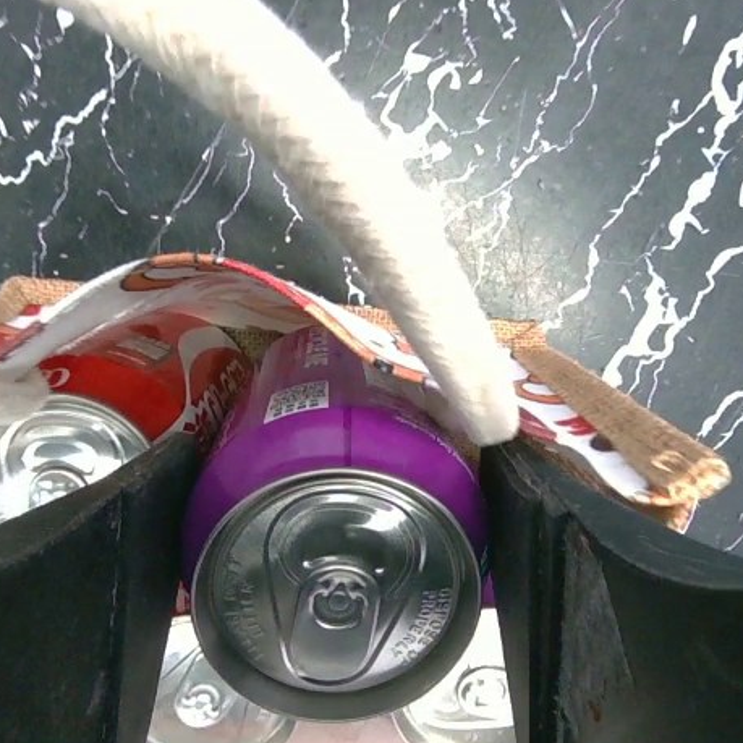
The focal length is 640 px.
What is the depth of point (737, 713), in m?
0.054
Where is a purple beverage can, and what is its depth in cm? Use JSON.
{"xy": [335, 530], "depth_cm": 11.3}
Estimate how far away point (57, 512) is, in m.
0.095
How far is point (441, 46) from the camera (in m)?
0.242
